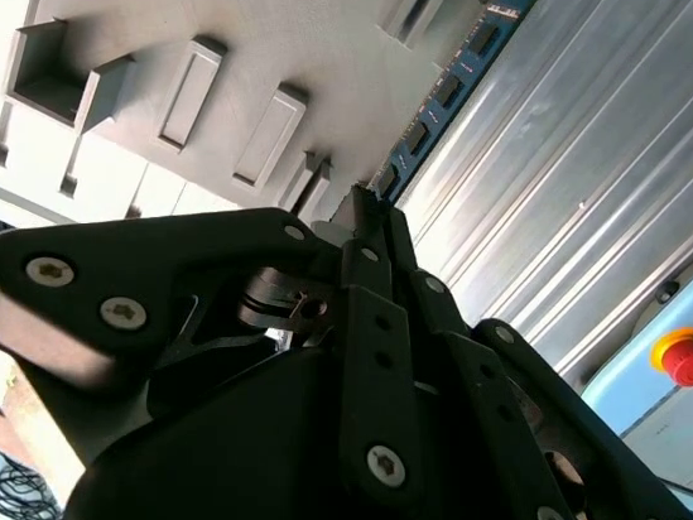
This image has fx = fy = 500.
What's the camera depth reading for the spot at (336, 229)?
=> roughly 5.6 inches
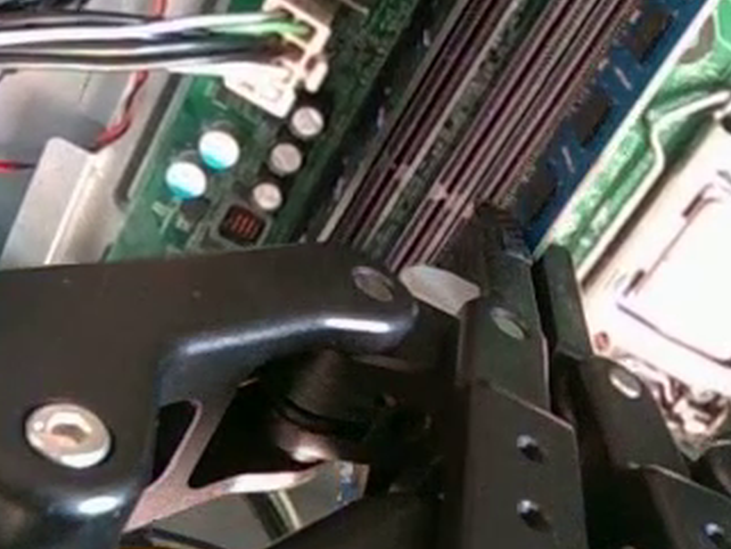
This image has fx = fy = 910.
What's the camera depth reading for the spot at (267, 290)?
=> roughly 4.2 inches
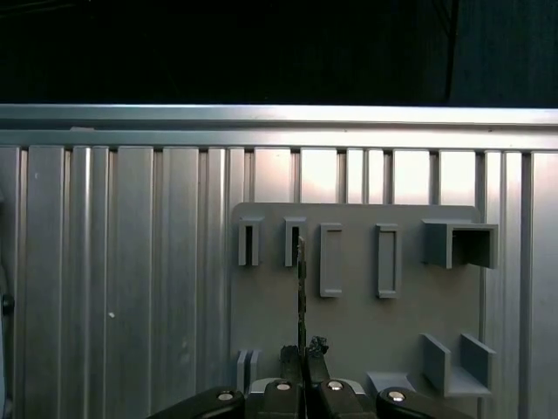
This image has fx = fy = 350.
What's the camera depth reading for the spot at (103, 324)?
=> roughly 11.7 inches
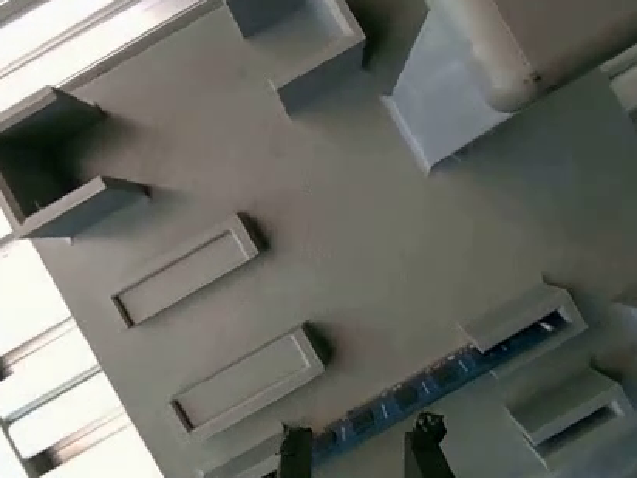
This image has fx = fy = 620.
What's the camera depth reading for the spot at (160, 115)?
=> roughly 8.9 inches
